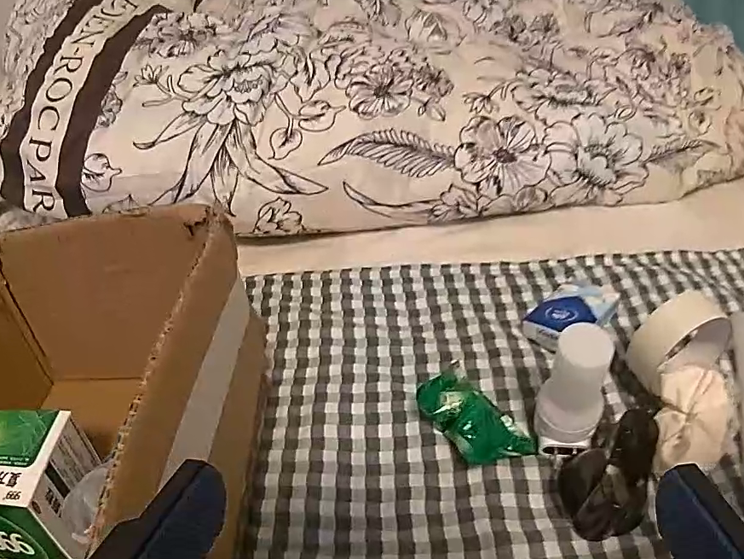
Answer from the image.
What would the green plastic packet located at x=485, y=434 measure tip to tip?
From one end to the other, the green plastic packet located at x=485, y=434 is roughly 0.070 metres.
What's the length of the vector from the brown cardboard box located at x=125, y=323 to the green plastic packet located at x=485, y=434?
From the brown cardboard box located at x=125, y=323 to the green plastic packet located at x=485, y=434 it is 0.269 metres.
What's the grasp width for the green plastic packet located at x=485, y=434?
Edge to edge, the green plastic packet located at x=485, y=434 spans 0.035 metres.
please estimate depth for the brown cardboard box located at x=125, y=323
Seen from the camera, the brown cardboard box located at x=125, y=323 lies at a depth of 0.339 metres.
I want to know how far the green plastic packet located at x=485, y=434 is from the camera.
Relative to the camera, the green plastic packet located at x=485, y=434 sits at a depth of 0.321 metres.
